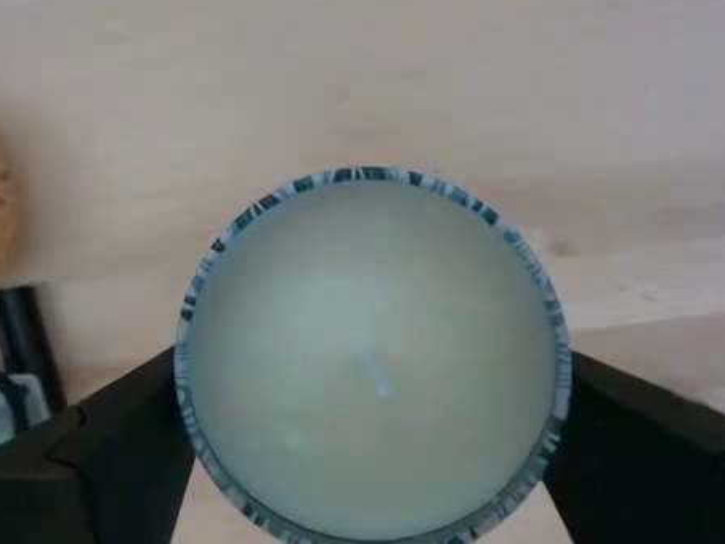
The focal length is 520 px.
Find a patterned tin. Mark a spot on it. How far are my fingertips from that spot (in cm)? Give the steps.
Where the fingertips would meet: at (350, 353), depth: about 11.0 cm
Patterned tin: at (371, 353), depth: about 8.3 cm
Forward = object depth - fingertip depth = 8.3 - 11.0 = -2.7 cm
Right of the fingertips: about 0.1 cm
Down from the fingertips: about -0.4 cm
Total distance = sqrt(forward^2 + right^2 + down^2) = sqrt((-2.7)^2 + 0.1^2 + (-0.4)^2) = 2.7 cm
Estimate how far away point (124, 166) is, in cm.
15.1
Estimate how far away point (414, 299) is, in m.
0.081
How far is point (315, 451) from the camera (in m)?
0.086
